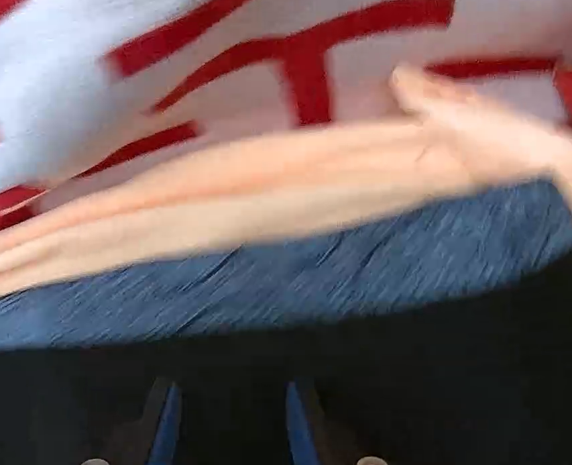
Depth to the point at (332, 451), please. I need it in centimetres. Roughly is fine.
8
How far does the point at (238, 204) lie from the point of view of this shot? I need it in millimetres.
145
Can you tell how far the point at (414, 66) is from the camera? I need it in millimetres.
141
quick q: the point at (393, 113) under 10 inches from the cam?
yes
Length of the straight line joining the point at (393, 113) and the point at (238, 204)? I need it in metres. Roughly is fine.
0.07
